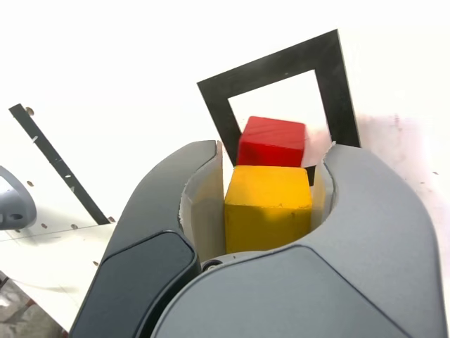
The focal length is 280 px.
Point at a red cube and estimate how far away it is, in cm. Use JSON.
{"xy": [271, 141], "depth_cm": 17.2}
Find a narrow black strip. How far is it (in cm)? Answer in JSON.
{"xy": [48, 154], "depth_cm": 27.9}
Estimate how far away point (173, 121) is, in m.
0.222
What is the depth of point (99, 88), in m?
0.223
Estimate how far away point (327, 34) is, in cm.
16.3
